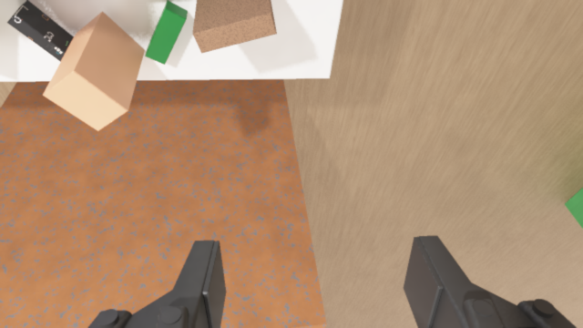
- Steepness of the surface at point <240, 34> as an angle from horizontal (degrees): 0°
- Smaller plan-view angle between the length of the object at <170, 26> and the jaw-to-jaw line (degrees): 56°
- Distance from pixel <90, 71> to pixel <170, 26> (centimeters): 9.7 centimetres
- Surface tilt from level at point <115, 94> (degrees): 89°
